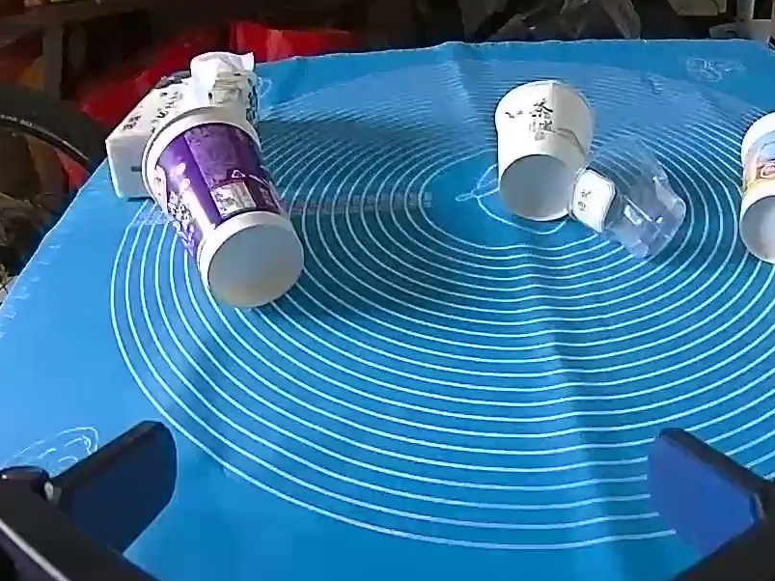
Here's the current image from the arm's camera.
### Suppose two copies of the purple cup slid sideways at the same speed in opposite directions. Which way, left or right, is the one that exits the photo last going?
Right

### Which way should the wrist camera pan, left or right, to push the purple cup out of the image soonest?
Right

